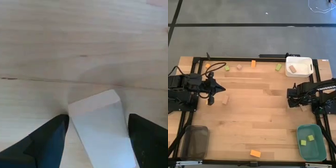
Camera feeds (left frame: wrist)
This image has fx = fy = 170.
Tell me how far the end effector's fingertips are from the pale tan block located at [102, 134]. The pale tan block located at [102, 134] is located 0.009 m from the end effector's fingertips.
